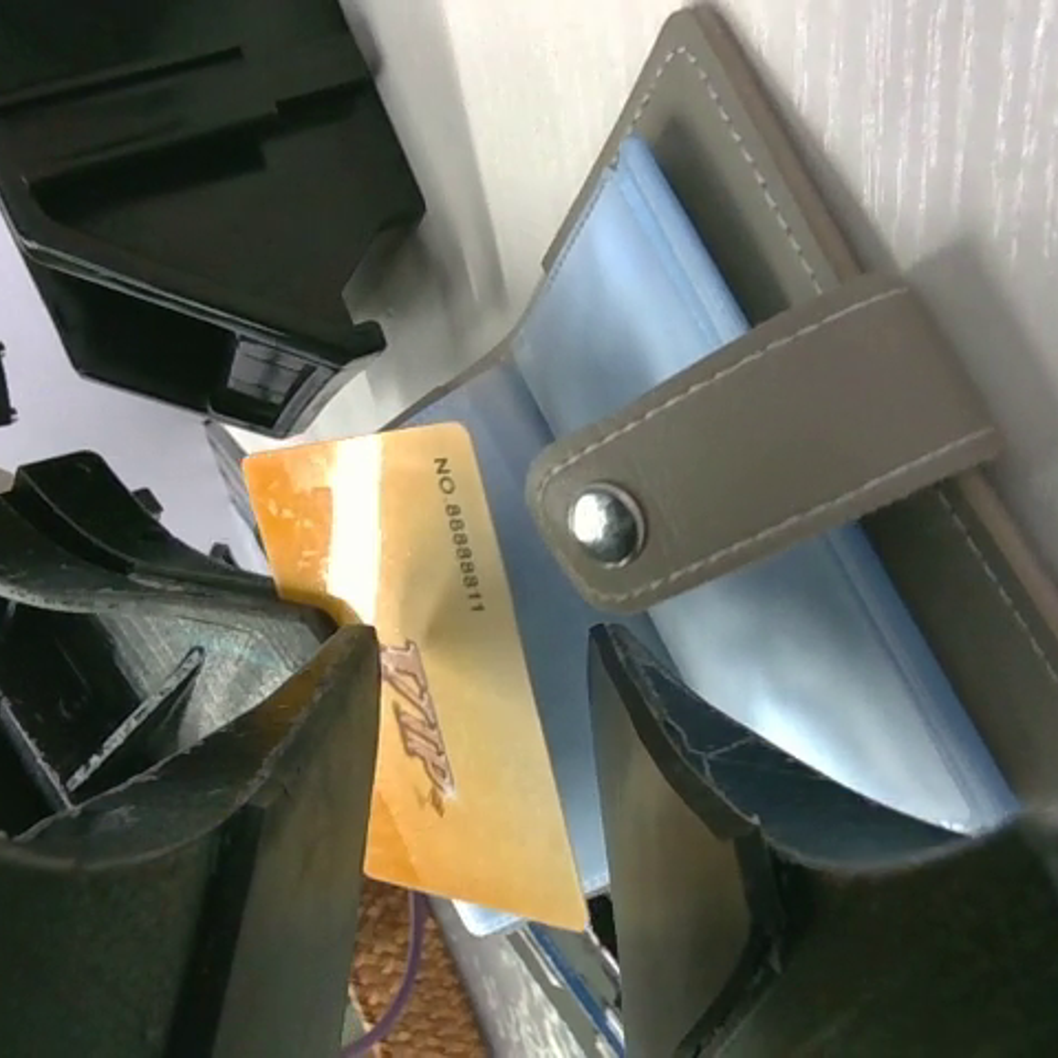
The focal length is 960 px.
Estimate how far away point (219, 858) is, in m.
0.064
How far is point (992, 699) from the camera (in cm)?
11.0
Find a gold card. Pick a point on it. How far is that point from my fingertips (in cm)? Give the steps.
Where the fingertips would meet: pixel (481, 640), depth: about 15.0 cm
Gold card: pixel (369, 505), depth: about 15.7 cm
Ahead = object depth - fingertip depth = 15.7 - 15.0 = 0.7 cm
Right of the fingertips: about -1.8 cm
Down from the fingertips: about -2.1 cm
Total distance = sqrt(ahead^2 + right^2 + down^2) = sqrt(0.7^2 + (-1.8)^2 + (-2.1)^2) = 2.9 cm
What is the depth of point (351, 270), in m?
0.197
